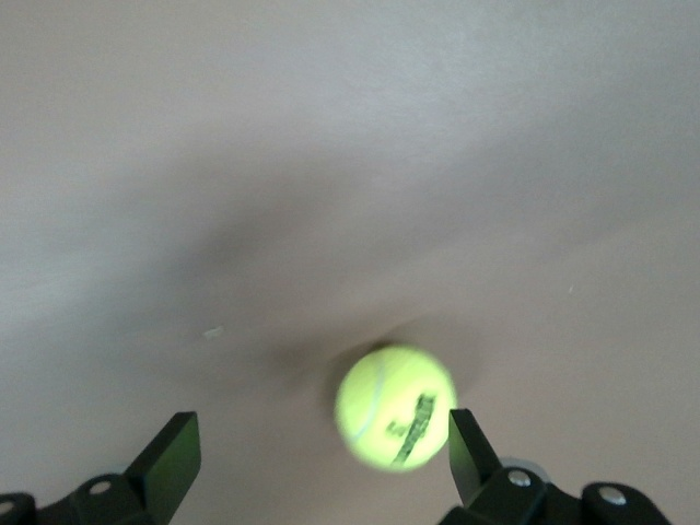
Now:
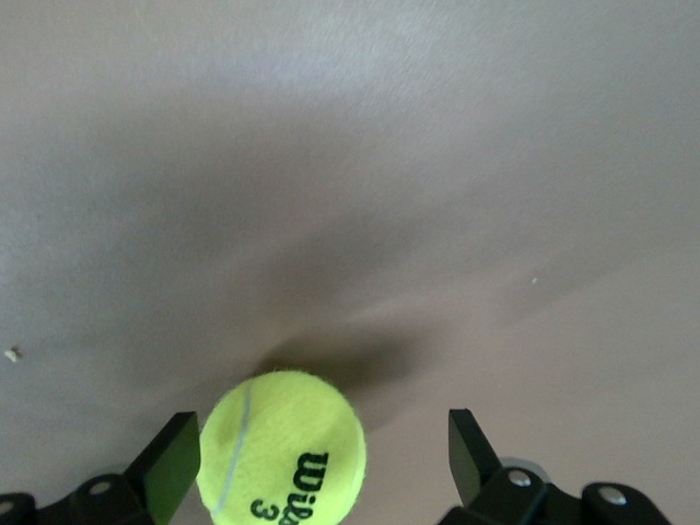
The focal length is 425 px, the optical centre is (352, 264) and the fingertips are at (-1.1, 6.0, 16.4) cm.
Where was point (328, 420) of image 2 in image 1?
[431, 376]
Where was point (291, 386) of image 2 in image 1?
[404, 355]
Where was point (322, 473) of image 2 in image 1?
[431, 408]
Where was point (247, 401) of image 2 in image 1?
[376, 364]
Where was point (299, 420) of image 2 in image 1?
[413, 375]
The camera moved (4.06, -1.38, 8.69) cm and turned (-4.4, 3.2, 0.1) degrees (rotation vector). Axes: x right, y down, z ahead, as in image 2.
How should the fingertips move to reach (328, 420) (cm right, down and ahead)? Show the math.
Match in image 1: (431, 376)
Lens distortion: small
With the camera's turn undone = (431, 376) rotated by (4.4, -3.2, -0.1) degrees = (406, 341)
Parallax in y = 341 - 420 = -79 px
Pixels from centre = 341 - 264 = 77 px
Depth = (focal length · move down - pixels from centre · move ahead) / parallax = (425 · (-1.38) - 77 · 8.69) / (-79) = (-586.5 - 669.13) / (-79) = -1255.63 / (-79) = 15.9 cm
Right of the camera = (x - centre x) · depth / focal length = (328 - 352) · 15.9 / 425 = -0.9 cm
Down from the camera = (y - centre y) · depth / focal length = (420 - 264) · 15.9 / 425 = 5.8 cm
From the fingertips = (right, down, depth) - fingertips = (-0.9, 5.8, 15.9) - (-1.1, 6.0, 16.4) = (0.2, -0.2, -0.5) cm
If I closed now, would that point be between the fingertips? yes
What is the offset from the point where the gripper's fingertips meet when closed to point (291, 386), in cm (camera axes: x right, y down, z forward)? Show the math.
Match in image 1: (404, 355)
Lens distortion: small
With the camera's turn undone = (404, 355) rotated by (4.4, -3.2, -0.1) degrees = (380, 321)
Parallax in x = 380 - 291 = 89 px
Pixels from centre = 380 - 352 = 28 px
Depth = (focal length · move right - pixels from centre · move ahead) / parallax = (425 · 4.06 - 28 · 8.69) / 89 = (1725.5 - 243.32) / 89 = 1482.18 / 89 = 16.7 cm
Right of the camera = (x - centre x) · depth / focal length = (291 - 352) · 16.7 / 425 = -2.4 cm
Down from the camera = (y - centre y) · depth / focal length = (386 - 264) · 16.7 / 425 = 4.8 cm
From the fingertips = (right, down, depth) - fingertips = (-2.4, 4.8, 16.7) - (-1.1, 6.0, 16.4) = (-1.3, -1.2, 0.3) cm
If I closed now, would that point be between the fingertips? maybe
